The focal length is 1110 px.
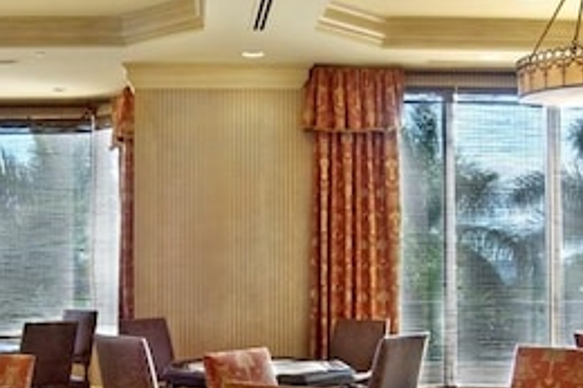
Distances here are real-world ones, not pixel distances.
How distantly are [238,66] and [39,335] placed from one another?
2380mm

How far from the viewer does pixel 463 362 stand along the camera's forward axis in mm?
8707

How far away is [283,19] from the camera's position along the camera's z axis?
6642 mm

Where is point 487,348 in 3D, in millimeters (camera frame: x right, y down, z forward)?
(1524, 1211, 8736)

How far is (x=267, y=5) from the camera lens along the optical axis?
6284 mm

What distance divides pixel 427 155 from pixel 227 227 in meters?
1.76

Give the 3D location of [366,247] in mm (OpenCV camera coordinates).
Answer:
(550, 401, 8253)

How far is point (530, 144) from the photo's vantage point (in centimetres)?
889

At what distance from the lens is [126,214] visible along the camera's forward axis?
9146 millimetres

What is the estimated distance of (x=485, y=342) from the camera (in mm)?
8745

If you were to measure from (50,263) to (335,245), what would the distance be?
3069 mm

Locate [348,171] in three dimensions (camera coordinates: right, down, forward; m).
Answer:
(0.41, -0.16, 8.22)

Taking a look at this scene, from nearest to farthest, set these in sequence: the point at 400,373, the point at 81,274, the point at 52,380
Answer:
the point at 400,373, the point at 52,380, the point at 81,274

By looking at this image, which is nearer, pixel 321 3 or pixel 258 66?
pixel 321 3

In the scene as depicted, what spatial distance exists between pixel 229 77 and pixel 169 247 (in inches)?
51.4

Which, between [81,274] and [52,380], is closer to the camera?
[52,380]

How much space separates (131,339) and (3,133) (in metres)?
4.44

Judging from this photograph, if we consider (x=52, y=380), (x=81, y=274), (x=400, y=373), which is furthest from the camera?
(x=81, y=274)

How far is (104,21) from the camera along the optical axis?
289 inches

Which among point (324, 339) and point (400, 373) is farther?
point (324, 339)

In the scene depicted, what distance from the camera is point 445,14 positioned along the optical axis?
24.9 feet

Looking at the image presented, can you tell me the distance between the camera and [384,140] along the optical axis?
8342 millimetres

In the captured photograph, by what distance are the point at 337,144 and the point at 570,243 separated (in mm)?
2072
